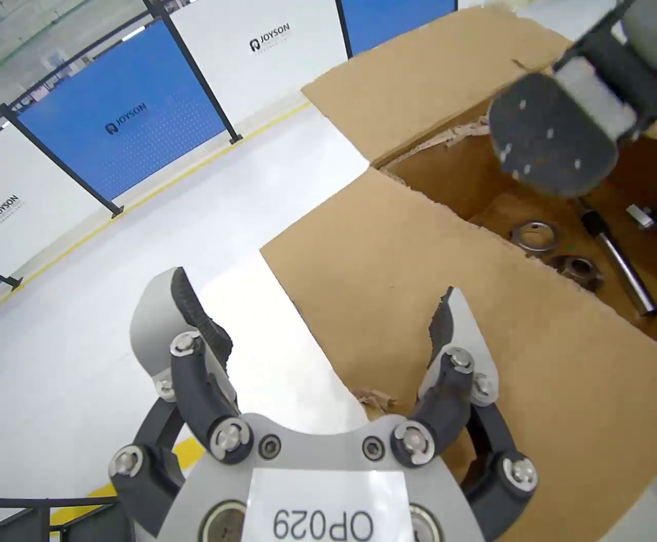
Of the spot at pixel x=76, y=305 and the notched nut at x=579, y=269, the one farther from the camera is the spot at pixel x=76, y=305.
Relative to the camera, the spot at pixel x=115, y=69 sits at a depth of 1.8 metres.
Of the pair the spot at pixel x=295, y=100 and the spot at pixel x=68, y=285, the one farther out is the spot at pixel x=295, y=100.
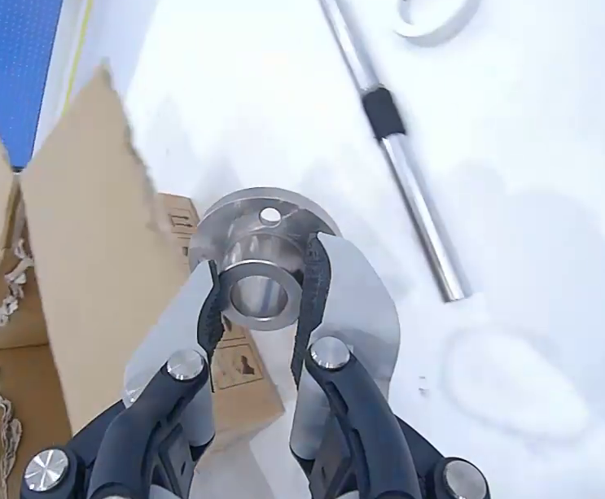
Relative to the camera, the spot at pixel x=592, y=453 sits at a depth of 0.2 metres.
Of the pair the box at x=83, y=194 and the spot at pixel x=373, y=69, the one farther out is the spot at pixel x=373, y=69.
